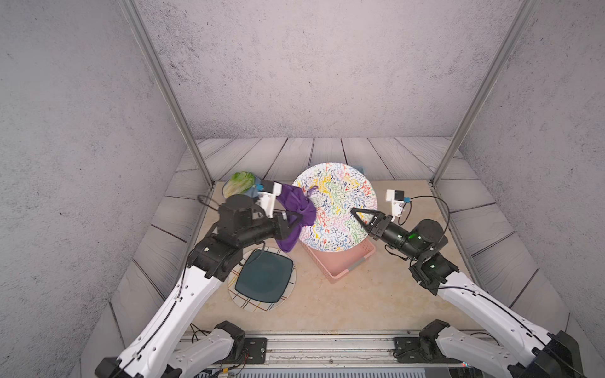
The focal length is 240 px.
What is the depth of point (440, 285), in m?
0.532
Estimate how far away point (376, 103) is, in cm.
96.1
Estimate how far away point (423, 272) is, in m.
0.559
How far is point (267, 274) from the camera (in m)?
0.890
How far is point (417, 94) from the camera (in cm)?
93.5
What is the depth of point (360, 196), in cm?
66.9
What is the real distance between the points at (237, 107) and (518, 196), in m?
1.061
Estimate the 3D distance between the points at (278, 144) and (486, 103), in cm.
85.4
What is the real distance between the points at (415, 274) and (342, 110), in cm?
69.8
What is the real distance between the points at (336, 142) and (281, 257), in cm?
56.8
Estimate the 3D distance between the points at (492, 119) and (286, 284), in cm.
97.2
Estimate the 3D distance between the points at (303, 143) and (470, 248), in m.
0.857
